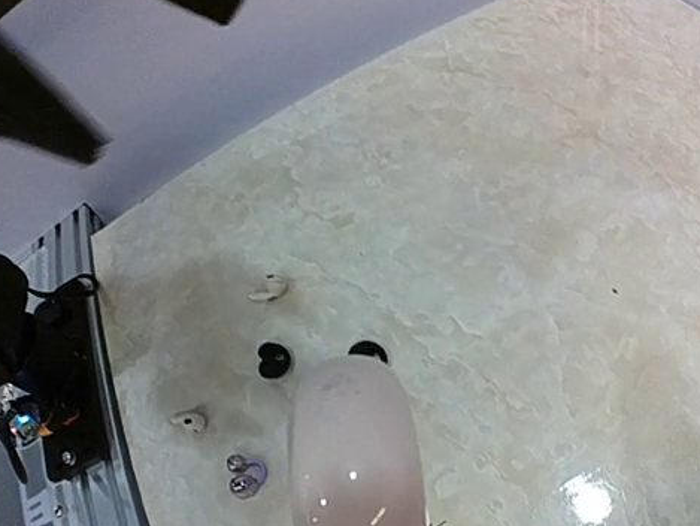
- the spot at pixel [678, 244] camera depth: 30.5 centimetres.
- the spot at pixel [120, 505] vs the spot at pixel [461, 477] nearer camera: The spot at pixel [461, 477].
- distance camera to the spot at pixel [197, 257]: 43.6 centimetres.
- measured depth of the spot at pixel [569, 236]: 33.6 centimetres.
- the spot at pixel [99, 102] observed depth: 46.9 centimetres.
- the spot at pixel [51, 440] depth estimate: 36.3 centimetres.
